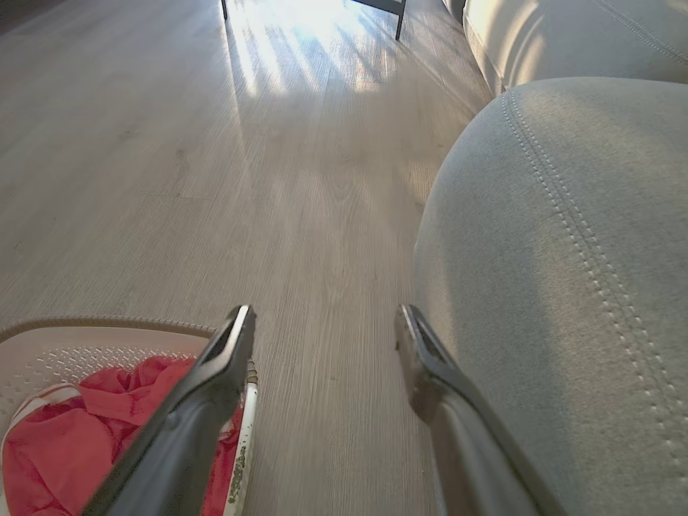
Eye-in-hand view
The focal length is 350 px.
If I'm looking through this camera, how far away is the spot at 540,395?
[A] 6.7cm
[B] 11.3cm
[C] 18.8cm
C
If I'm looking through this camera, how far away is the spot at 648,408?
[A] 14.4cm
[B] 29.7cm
A
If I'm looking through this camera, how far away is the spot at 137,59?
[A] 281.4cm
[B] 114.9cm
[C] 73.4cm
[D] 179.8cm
B
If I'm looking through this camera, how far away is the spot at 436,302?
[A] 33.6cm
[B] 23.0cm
A
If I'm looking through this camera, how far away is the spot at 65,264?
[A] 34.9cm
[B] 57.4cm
B
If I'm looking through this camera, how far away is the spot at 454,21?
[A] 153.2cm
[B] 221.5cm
A
